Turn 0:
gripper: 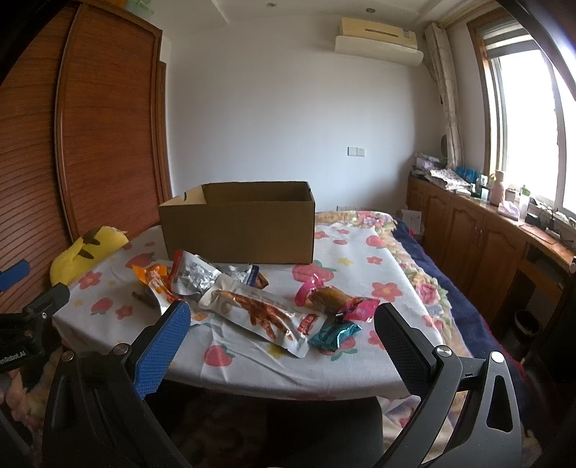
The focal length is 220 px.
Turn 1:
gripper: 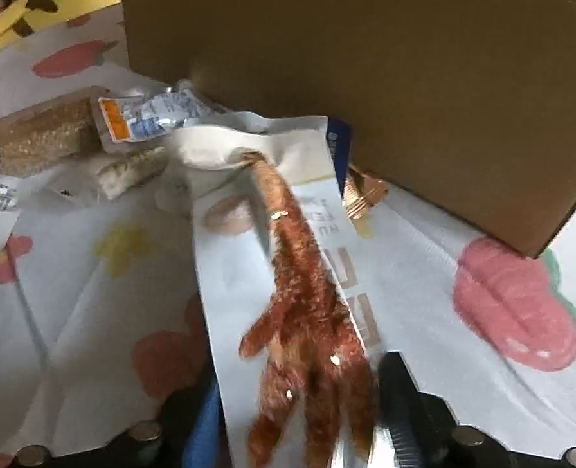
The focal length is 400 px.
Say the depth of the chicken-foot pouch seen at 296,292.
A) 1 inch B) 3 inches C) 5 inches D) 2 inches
C
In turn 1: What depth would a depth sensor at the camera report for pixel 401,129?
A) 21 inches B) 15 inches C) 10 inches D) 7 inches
D
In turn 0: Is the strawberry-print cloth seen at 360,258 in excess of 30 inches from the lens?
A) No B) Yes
A
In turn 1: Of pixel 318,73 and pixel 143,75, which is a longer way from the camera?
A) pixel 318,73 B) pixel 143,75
B
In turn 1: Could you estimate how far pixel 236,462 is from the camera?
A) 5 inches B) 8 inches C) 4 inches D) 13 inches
C
